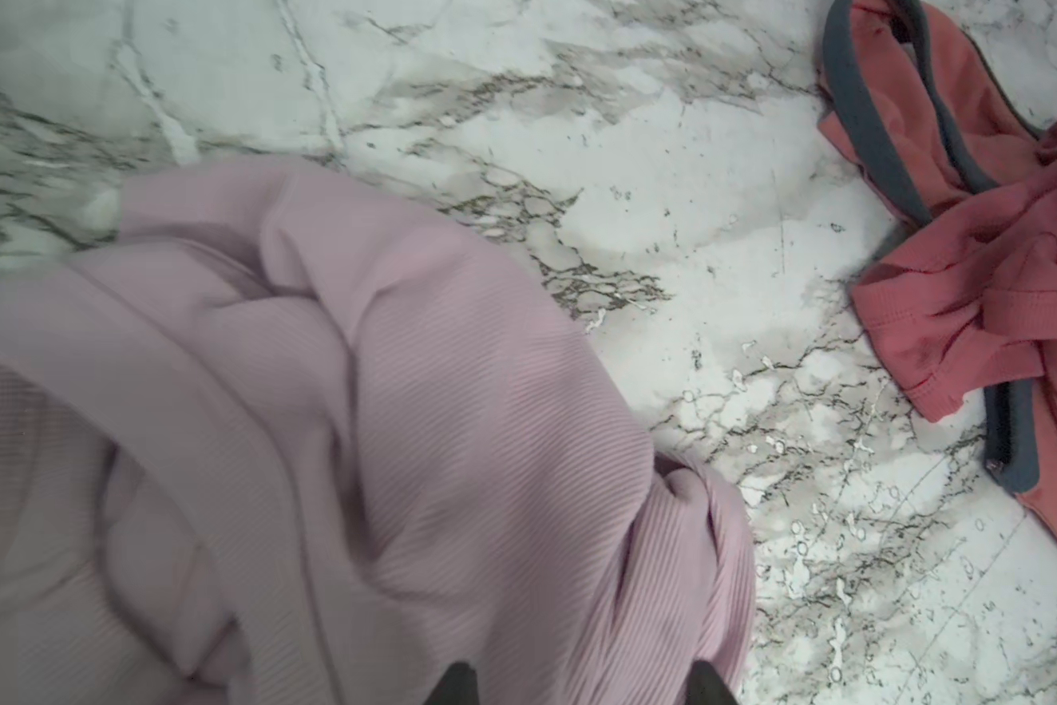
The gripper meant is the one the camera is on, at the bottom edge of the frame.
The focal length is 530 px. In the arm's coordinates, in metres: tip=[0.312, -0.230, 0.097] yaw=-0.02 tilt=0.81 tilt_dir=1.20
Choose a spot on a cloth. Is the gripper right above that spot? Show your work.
Cloth: at (286, 435)
Where the gripper would land: (534, 669)
Error right in the image ≈ -0.057 m
Error up in the image ≈ 0.049 m
Image right, in the arm's axes = (cos(yaw), sin(yaw)) = (cos(-0.02), sin(-0.02)) = (1.000, -0.020)
Image up, in the arm's axes = (-sin(yaw), cos(yaw)) = (0.020, 1.000)
Move = error right × image right + error up × image up = -0.057 × (1.000, -0.020) + 0.049 × (0.020, 1.000) = (-0.056, 0.050) m
Target = tip + move = (0.312, -0.230) + (-0.056, 0.050) = (0.256, -0.180) m
Distance to move = √((-0.056)² + 0.050²) = 0.075 m
Lined up (within 0.02 m)? 0.075 ≥ 0.02, so no
